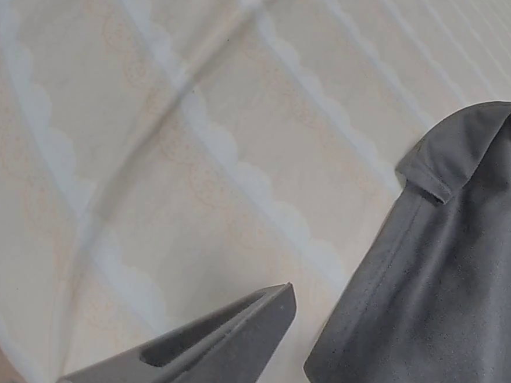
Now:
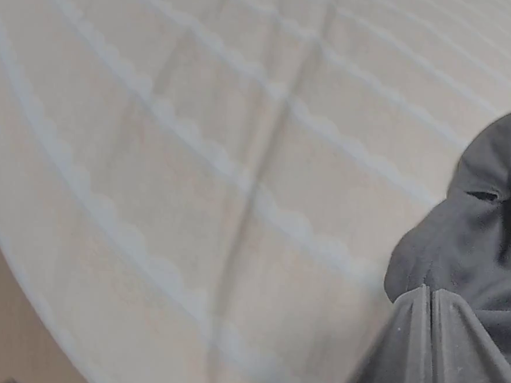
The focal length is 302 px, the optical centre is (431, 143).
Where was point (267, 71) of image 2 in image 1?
out of view
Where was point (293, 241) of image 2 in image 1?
[211, 159]
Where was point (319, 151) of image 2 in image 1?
[271, 73]
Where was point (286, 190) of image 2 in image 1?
[221, 102]
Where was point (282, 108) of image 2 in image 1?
[246, 18]
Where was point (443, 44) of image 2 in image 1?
[432, 19]
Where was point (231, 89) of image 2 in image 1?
out of view
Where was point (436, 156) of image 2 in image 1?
[393, 121]
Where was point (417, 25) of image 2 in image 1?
out of view
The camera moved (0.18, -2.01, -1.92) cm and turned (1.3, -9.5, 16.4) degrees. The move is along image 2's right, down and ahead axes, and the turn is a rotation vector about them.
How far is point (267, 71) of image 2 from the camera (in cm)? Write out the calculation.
Match in image 1: out of view, so can't triangulate
Depth by eye ~ 23.4 cm
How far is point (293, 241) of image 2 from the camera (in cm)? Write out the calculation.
Match in image 1: (211, 159)
Lens distortion: too large to triangulate
Depth by eye ~ 16.9 cm
